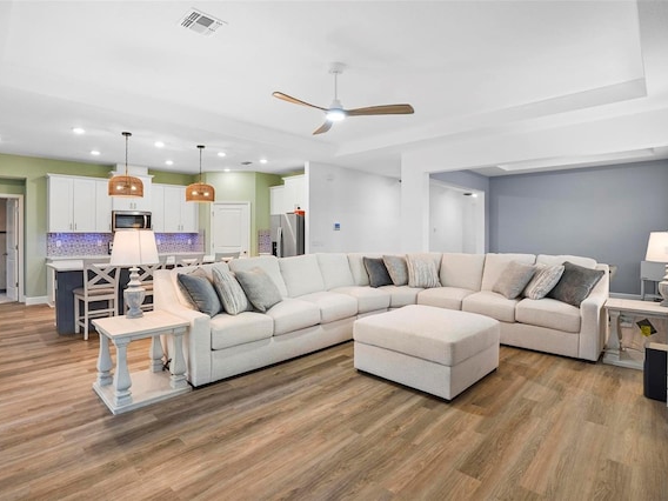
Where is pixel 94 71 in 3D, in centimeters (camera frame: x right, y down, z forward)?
(-227, -170, 362)

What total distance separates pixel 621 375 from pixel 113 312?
5506 mm

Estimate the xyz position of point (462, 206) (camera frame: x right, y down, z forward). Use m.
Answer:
(3.11, -1.06, 9.31)

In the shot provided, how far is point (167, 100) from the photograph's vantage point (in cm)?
446

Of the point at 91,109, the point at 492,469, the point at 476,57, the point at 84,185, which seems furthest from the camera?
the point at 84,185

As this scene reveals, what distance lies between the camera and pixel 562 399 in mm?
2908

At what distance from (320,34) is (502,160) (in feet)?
11.3

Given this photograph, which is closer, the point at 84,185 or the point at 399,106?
the point at 399,106

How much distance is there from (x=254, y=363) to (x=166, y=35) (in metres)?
2.76

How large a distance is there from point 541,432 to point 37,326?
5955mm

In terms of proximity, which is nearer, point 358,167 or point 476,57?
point 476,57

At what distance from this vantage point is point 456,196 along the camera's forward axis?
357 inches

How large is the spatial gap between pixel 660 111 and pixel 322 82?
11.8 ft

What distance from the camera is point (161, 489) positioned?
1.90 metres

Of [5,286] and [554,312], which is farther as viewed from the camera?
[5,286]

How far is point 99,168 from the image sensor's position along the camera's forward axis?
7.52 meters

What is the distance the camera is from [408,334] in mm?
3101

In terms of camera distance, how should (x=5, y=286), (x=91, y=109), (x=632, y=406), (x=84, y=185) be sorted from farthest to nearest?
(x=5, y=286) → (x=84, y=185) → (x=91, y=109) → (x=632, y=406)

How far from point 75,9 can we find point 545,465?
13.4 ft

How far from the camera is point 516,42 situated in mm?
3080

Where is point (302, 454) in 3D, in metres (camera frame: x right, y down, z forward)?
(-0.18, 1.17, 2.20)

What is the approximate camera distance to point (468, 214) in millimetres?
9445

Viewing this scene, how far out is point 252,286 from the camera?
368 centimetres
